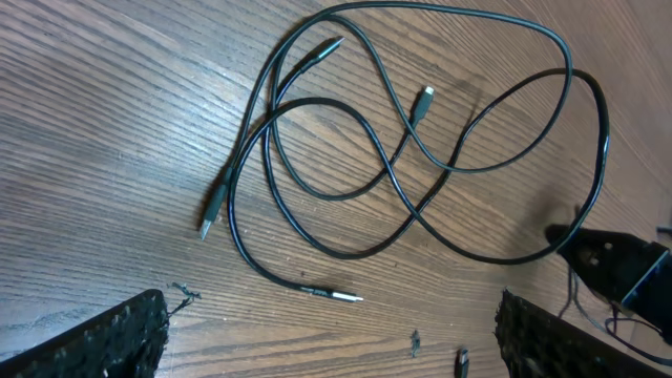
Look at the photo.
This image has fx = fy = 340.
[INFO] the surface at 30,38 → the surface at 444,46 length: 0.301 m
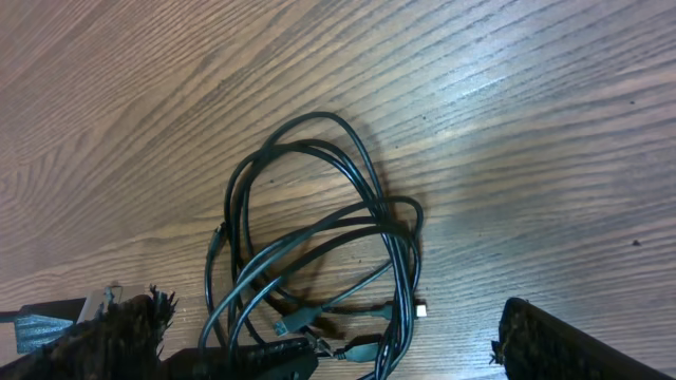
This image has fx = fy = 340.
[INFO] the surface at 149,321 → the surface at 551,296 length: 0.218 m
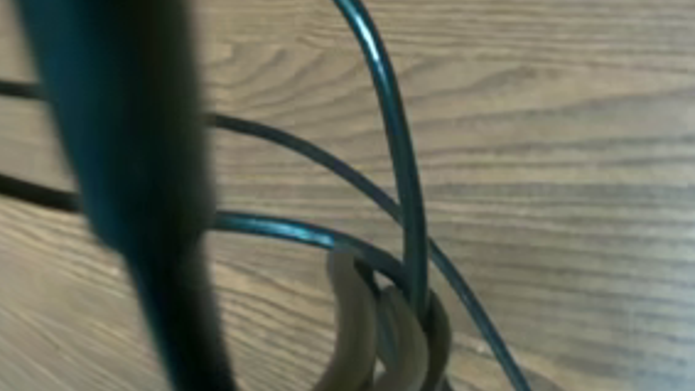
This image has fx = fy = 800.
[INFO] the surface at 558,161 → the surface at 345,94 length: 0.120 m
